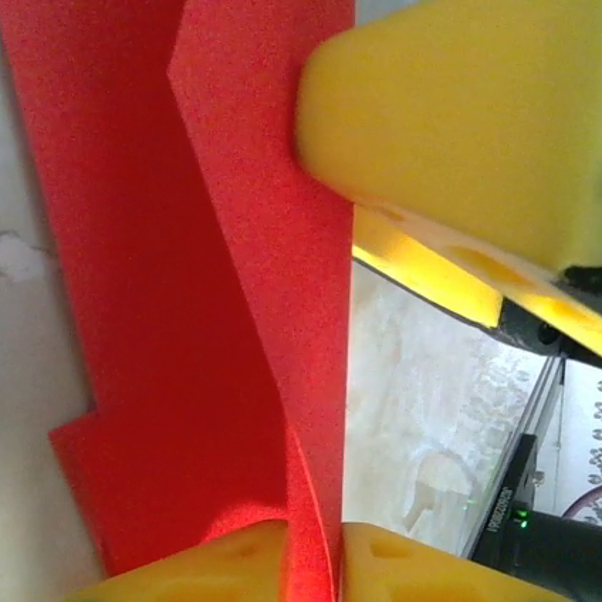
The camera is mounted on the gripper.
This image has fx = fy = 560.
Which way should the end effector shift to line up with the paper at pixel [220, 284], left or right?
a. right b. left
b. left

